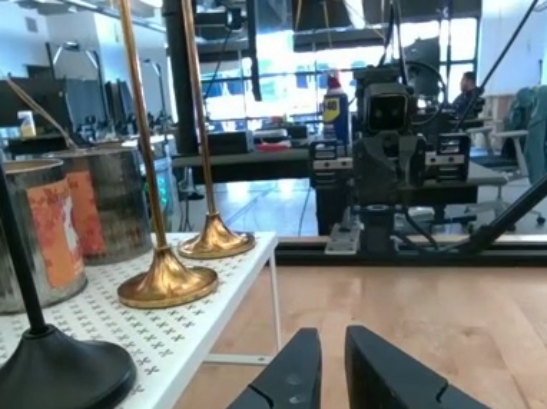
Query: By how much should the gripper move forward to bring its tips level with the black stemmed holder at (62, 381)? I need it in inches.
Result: 2.3in.
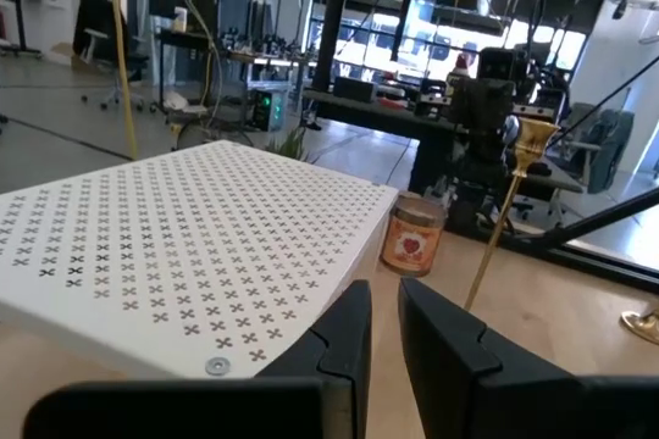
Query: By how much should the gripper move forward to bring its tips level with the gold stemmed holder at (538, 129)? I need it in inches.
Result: 8.1in.
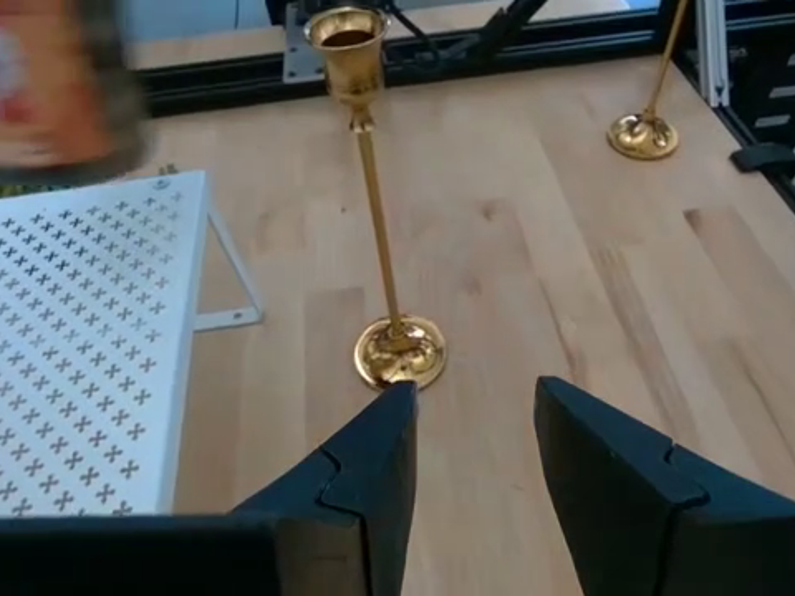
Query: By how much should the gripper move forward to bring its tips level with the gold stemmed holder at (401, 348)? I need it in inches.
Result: 9.6in.
